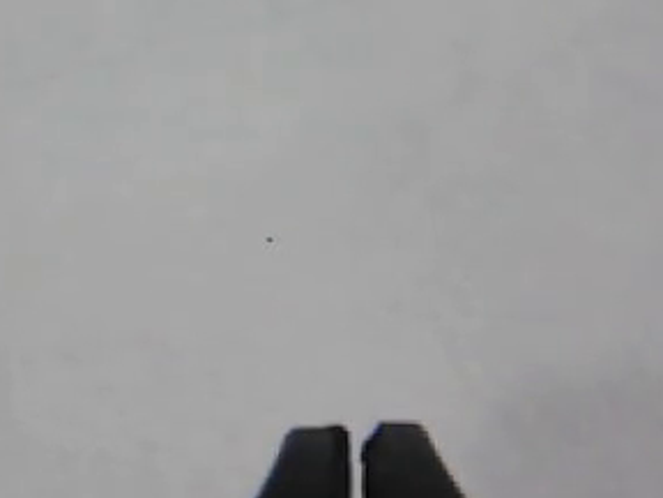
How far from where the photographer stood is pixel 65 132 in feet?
0.991

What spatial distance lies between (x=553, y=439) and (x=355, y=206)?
7.7 centimetres

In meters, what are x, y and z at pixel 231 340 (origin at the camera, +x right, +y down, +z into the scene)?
(-0.022, 0.020, 0.254)

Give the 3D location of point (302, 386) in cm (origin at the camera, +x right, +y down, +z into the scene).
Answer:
(-0.6, 2.9, 24.5)

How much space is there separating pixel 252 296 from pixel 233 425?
0.034 meters

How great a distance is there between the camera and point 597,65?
0.985 feet

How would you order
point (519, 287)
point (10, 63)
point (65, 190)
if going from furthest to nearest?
point (10, 63) > point (65, 190) > point (519, 287)

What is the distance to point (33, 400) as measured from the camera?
249 mm

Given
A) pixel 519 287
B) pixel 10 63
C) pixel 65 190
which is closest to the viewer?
pixel 519 287

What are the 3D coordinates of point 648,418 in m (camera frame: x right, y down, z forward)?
(0.065, 0.034, 0.232)

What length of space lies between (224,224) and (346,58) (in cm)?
6.6

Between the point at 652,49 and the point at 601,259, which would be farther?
the point at 652,49

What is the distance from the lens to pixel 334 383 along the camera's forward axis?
244mm

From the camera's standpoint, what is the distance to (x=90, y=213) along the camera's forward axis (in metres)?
0.283

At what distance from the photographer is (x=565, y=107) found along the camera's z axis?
0.292 m

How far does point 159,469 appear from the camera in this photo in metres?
0.235

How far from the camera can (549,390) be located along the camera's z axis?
0.782ft

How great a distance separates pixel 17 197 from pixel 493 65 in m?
0.130

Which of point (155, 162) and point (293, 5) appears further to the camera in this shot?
point (293, 5)

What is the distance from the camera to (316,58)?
0.312 metres

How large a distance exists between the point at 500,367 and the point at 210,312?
0.219 ft

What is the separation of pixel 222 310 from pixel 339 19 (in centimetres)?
10.5

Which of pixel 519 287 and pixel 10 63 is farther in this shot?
pixel 10 63
